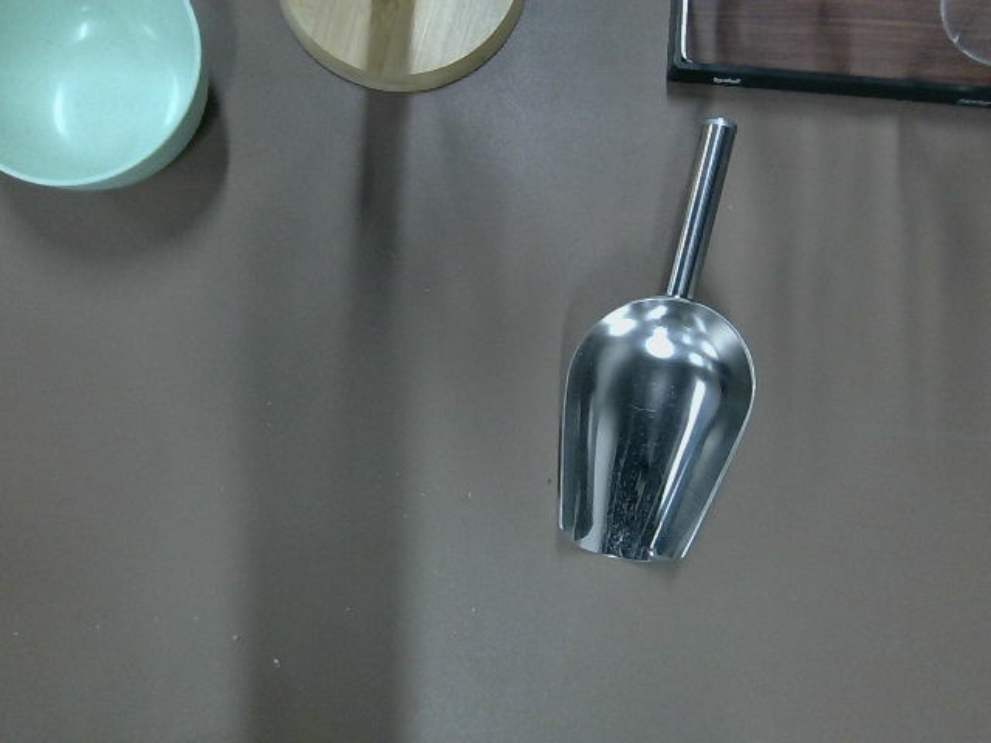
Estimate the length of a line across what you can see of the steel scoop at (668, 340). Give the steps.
Actual size: about 8.2 cm
Opposite edges: (609, 314), (754, 377)
Size in the image = sqrt((754 - 609)^2 + (377 - 314)^2) = 158 px
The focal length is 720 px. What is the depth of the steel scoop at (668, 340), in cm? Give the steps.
Depth = focal length * actual size / size in the image = 720 * 8.2 / 158 = 37.4 cm
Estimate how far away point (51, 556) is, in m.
0.402
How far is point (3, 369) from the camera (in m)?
0.408
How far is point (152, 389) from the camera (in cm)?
40.9
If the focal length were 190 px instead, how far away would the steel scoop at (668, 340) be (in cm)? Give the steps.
Depth = focal length * actual size / size in the image = 190 * 8.2 / 158 = 9.9 cm
